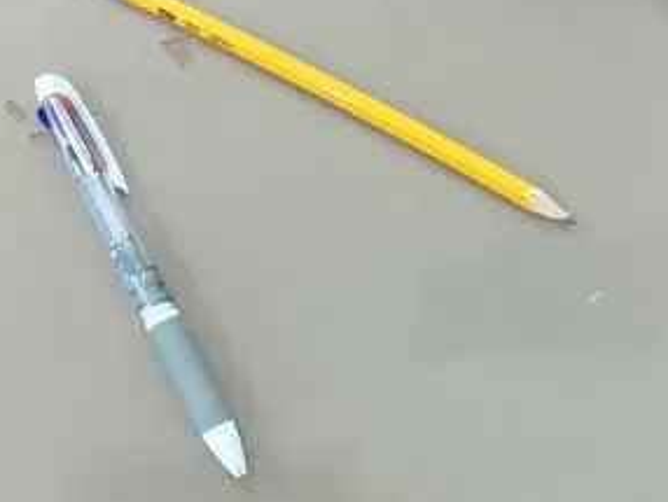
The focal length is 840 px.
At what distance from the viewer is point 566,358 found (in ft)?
0.799

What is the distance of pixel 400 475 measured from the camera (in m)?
0.238

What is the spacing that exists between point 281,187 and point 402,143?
40mm

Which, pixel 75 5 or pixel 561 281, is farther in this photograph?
pixel 75 5

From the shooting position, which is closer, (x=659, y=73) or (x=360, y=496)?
(x=360, y=496)

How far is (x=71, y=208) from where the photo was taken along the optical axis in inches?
10.13

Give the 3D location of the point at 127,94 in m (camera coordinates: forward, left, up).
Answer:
(0.265, 0.066, 0.052)

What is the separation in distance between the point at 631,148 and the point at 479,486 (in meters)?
0.115

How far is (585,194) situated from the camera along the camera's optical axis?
0.833ft

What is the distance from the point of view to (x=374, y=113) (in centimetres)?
25.6

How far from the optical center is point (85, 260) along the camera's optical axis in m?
0.254

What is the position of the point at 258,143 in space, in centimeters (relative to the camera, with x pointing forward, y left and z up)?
(26.0, 2.3, 3.4)

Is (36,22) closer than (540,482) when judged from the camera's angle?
No

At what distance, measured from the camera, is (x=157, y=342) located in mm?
239

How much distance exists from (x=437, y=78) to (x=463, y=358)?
0.088 m

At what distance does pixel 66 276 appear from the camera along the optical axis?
0.253m

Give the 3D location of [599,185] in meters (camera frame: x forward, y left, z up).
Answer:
(0.254, -0.082, 0.022)

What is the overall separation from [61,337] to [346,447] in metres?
0.093

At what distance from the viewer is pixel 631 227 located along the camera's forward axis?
0.251 metres

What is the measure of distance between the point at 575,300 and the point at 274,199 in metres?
0.096

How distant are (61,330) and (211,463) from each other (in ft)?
0.204
